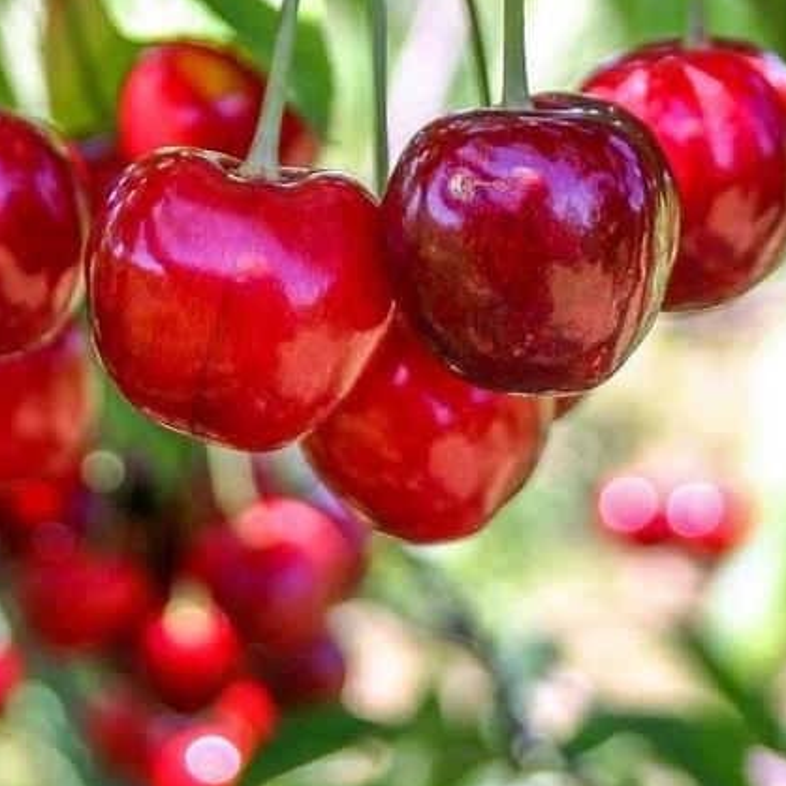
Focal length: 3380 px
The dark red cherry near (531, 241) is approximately 0.024 metres in width.
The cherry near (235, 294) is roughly 0.024 metres across.
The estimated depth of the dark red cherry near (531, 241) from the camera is 0.260 metres.
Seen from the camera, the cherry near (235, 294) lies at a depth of 0.269 metres.
